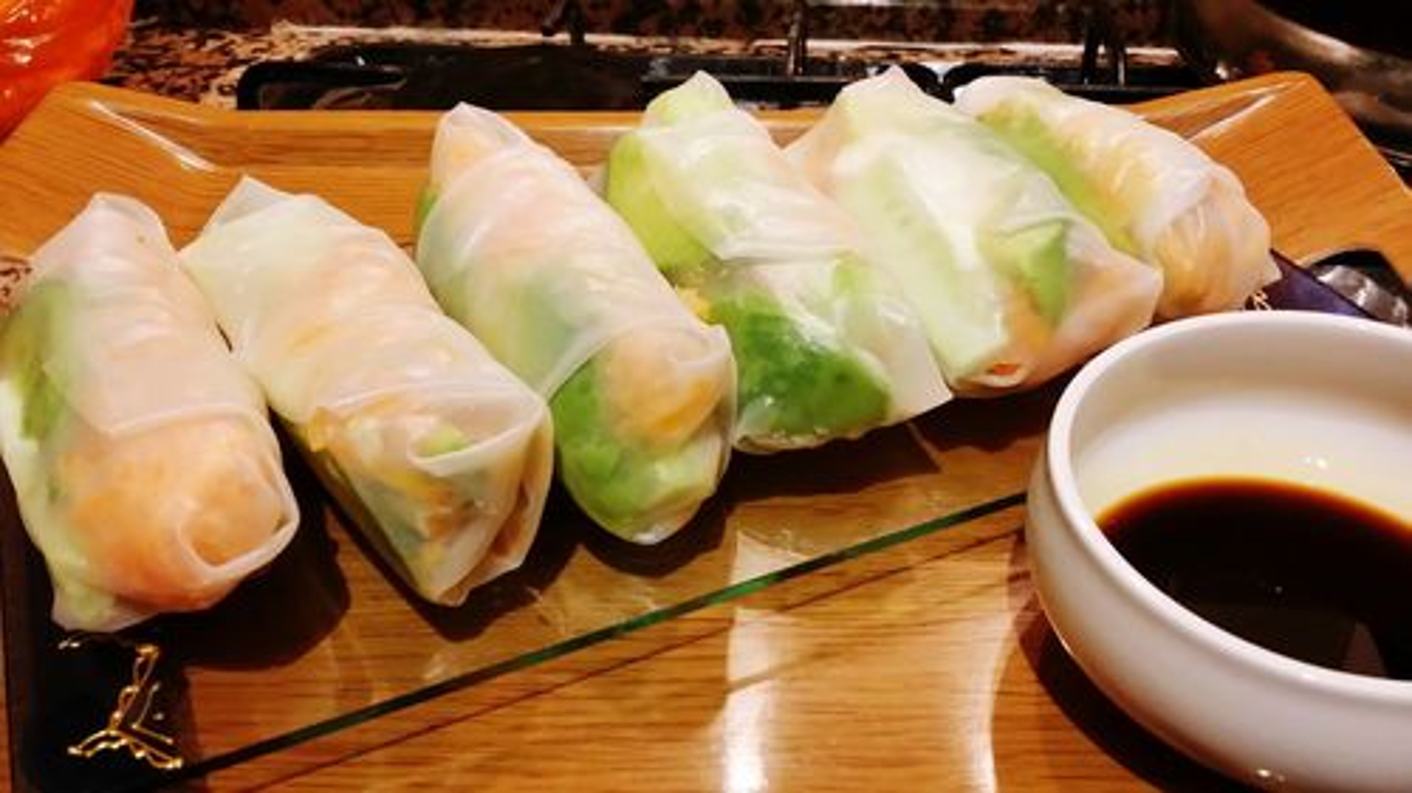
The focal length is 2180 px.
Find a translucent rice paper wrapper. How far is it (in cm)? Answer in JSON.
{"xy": [577, 325], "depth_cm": 44.5}
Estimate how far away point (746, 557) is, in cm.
44.3
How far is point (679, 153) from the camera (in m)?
0.498
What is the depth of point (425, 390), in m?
0.425
